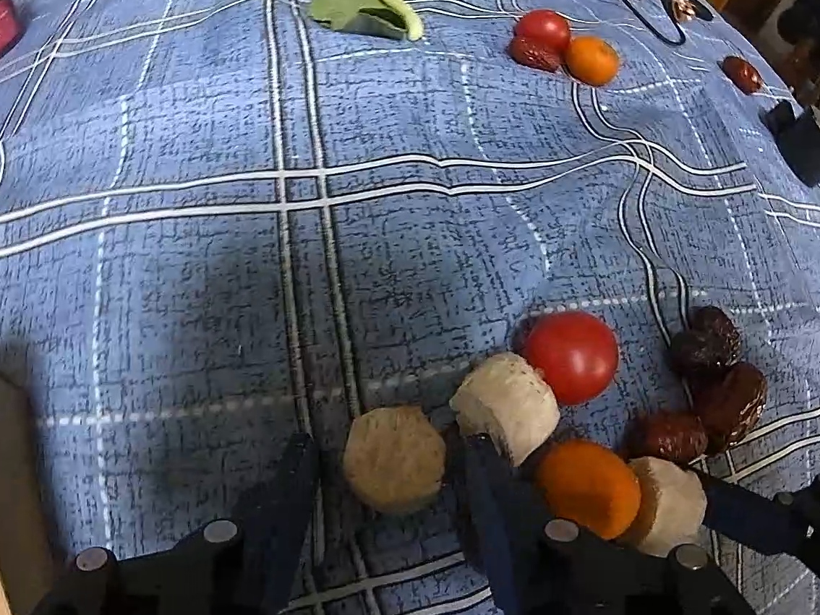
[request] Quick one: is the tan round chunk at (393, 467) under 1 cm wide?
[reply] No
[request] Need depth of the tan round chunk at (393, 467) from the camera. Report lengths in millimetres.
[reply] Around 111 mm
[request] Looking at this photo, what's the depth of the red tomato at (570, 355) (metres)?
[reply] Around 0.124 m
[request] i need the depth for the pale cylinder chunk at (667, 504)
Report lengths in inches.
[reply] Around 4.2 in
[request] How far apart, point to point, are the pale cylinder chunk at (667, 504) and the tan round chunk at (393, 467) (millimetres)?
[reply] Around 83 mm
